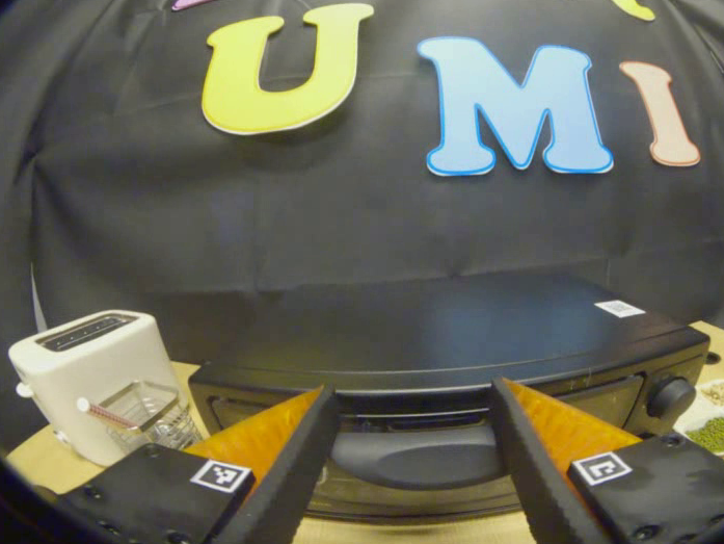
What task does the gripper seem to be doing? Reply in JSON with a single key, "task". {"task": "reaching for the handle of the black appliance, perhaps to open it"}
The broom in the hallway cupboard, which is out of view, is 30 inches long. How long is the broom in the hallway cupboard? The broom is 30 inches long.
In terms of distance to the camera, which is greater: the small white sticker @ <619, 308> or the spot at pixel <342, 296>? Farther: the spot at pixel <342, 296>
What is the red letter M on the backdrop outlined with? The M is light blue, outlined in darker blue.
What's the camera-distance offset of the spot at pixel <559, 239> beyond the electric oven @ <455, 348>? Around 318 mm, I think.
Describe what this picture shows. A two-fingered gripper is in front of a black countertop oven, with a white toaster to the left and colorful letters on a dark backdrop behind.
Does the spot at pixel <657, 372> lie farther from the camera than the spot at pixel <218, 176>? no
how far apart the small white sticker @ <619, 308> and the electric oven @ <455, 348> Approximately 165 mm.
